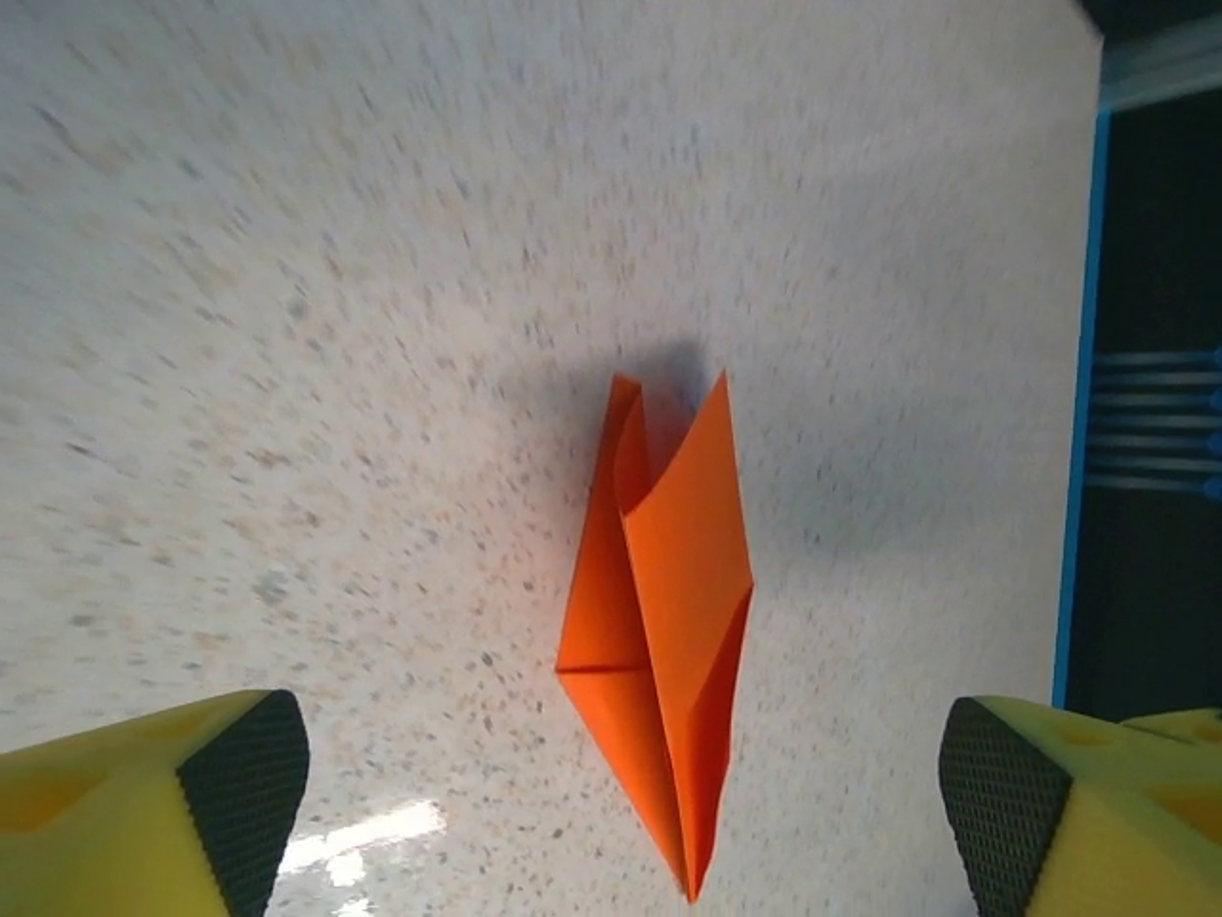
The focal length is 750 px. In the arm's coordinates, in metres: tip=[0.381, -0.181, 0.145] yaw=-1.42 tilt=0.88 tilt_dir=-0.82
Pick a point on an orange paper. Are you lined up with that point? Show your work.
Orange paper: at (655, 621)
Where the gripper would land if it went straight down: (259, 584)
Gap right in the image ~ 0.107 m
Gap up in the image ~ -0.021 m
Image right, in the arm's axes = (cos(yaw), sin(yaw)) = (cos(-1.42), sin(-1.42)) = (0.150, -0.989)
Image up, in the arm's axes = (-sin(yaw), cos(yaw)) = (0.989, 0.150)
Move = gap right * image right + gap up * image up = 0.107 * (0.150, -0.989) + (-0.021) * (0.989, 0.150) = (-0.005, -0.109) m
New position = tip + move = (0.381, -0.181) + (-0.005, -0.109) = (0.376, -0.290) m
Distance to move = sqrt((-0.005)**2 + (-0.109)**2) = 0.109 m
Lined up (within 0.02 m)? 0.109 >= 0.02, so no
